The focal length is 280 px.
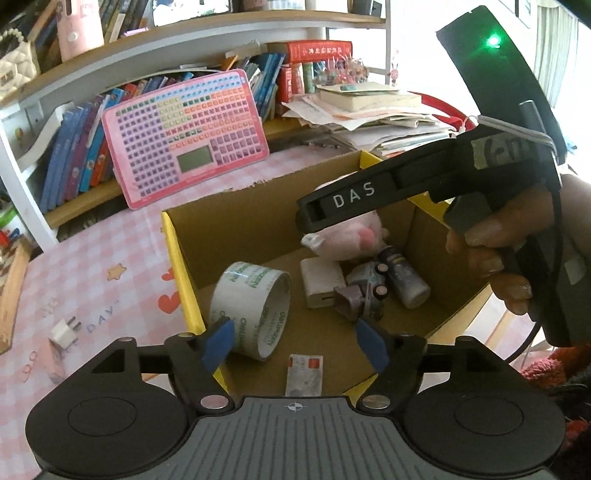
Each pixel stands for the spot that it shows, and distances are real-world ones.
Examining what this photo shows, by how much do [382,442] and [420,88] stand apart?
141.7 centimetres

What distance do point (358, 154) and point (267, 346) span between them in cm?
23.8

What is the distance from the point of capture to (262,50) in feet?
2.001

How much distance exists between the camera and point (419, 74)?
1.009 m

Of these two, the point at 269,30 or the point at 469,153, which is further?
the point at 269,30

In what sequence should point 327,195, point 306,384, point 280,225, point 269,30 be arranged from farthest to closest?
point 269,30, point 280,225, point 306,384, point 327,195

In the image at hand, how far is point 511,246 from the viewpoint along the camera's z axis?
0.112 metres

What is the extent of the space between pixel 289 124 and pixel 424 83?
945mm

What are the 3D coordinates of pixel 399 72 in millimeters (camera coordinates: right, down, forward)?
(295, -527, 627)

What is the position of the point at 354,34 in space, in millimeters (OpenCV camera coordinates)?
(211, -799, 746)

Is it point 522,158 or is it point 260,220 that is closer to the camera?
point 522,158

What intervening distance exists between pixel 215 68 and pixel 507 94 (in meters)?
0.646

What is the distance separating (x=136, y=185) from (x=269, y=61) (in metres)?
0.426

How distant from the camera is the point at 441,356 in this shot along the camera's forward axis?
8.0 centimetres

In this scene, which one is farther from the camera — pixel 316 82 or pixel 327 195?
pixel 316 82

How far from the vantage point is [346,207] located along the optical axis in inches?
5.04

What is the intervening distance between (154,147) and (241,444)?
1.795 feet

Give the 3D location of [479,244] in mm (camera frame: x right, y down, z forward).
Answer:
(96, -5, 122)

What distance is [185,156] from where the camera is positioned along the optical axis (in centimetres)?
49.1

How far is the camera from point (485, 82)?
8.2 cm

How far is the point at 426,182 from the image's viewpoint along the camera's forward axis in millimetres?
110

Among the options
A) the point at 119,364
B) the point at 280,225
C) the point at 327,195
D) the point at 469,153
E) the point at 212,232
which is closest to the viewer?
the point at 119,364

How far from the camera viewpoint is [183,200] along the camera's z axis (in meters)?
0.478
